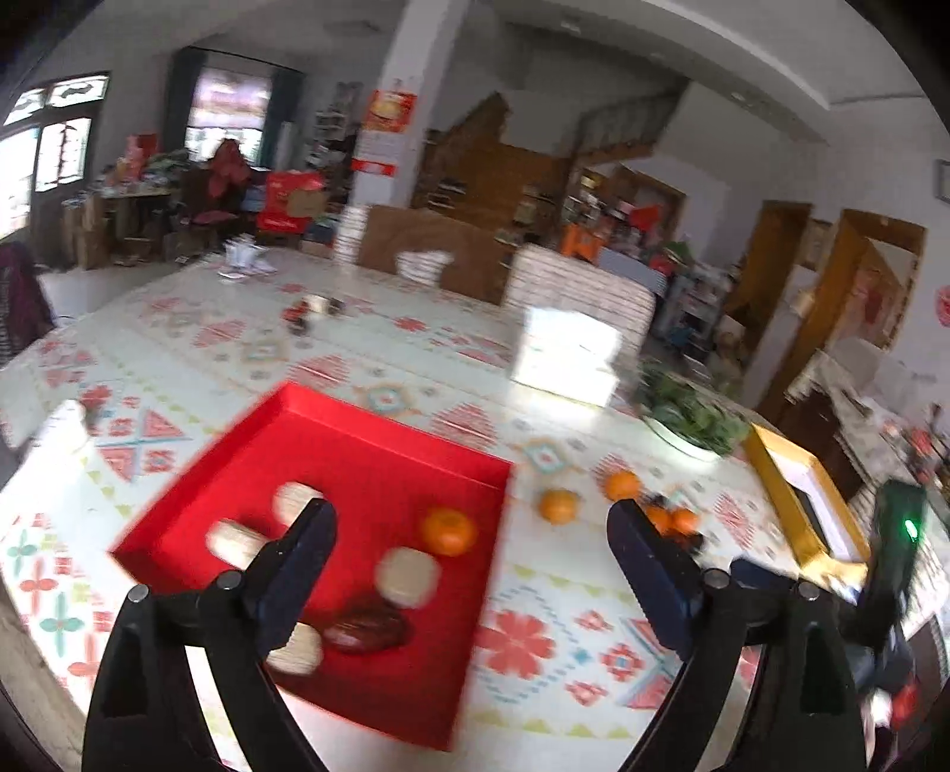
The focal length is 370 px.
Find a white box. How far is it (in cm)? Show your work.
Location: (567, 357)
Endpoints: (558, 395), (580, 313)
Span in pixels = √((580 - 558)² + (395 - 313)²) = 85 px
Physical span ≈ 11.8 cm
Depth = focal length · physical span / span in pixels = 370 · 11.8 / 85 = 51.4 cm
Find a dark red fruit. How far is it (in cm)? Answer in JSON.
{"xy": [367, 628], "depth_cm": 16.9}
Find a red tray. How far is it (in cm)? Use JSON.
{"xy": [333, 416], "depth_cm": 32.0}
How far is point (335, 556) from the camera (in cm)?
22.5
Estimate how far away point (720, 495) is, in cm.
39.9
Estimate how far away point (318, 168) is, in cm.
225.4
